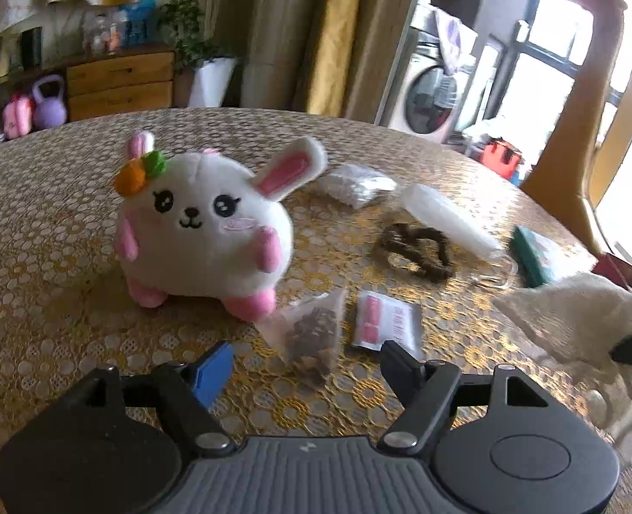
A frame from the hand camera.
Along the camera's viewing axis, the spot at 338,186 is 0.314m out.
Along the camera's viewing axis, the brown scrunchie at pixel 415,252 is 0.266m out.
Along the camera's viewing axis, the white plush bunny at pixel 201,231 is 0.149m out.
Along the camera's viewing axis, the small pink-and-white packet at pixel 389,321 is 0.211m out.
